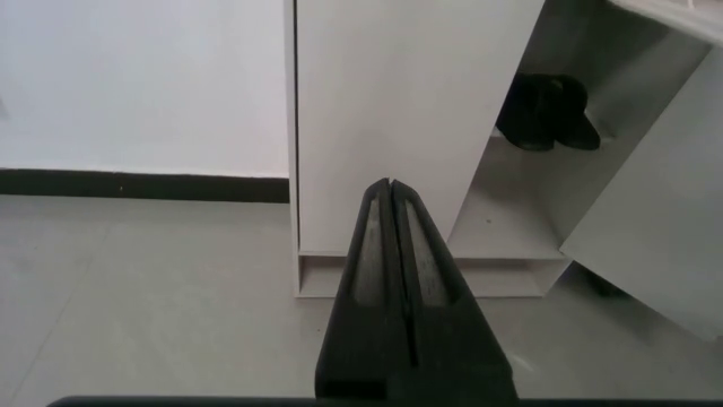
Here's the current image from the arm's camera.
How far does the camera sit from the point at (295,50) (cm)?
The camera is 34.8 cm from the point at (295,50).
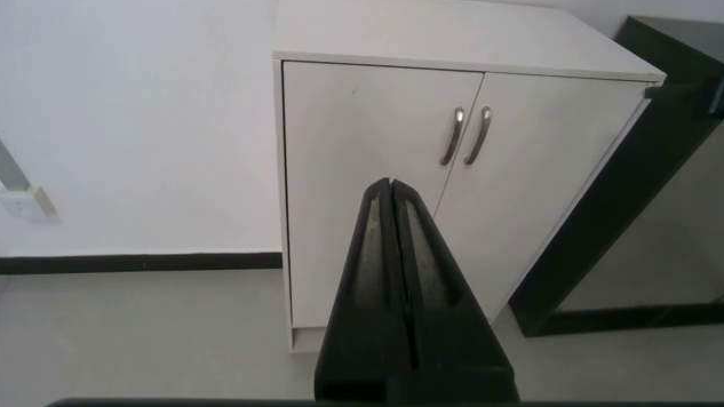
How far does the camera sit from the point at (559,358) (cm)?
The camera is 98.3 cm from the point at (559,358).
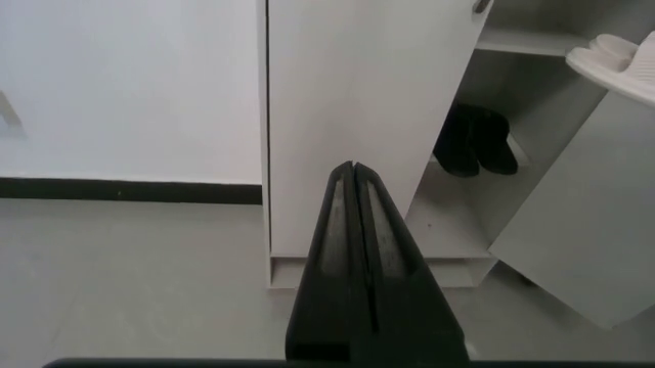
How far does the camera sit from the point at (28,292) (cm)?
The camera is 67.4 cm from the point at (28,292).
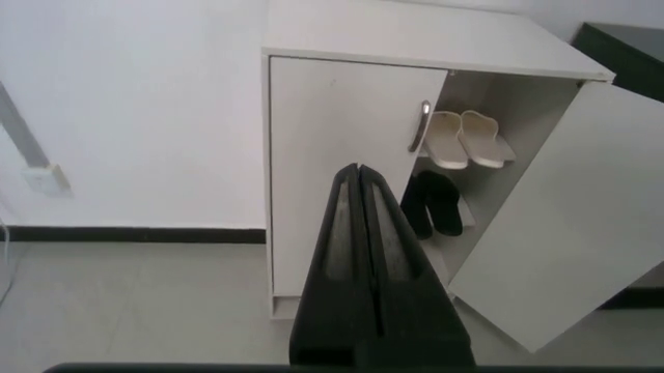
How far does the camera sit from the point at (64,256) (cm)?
The camera is 97.4 cm from the point at (64,256).
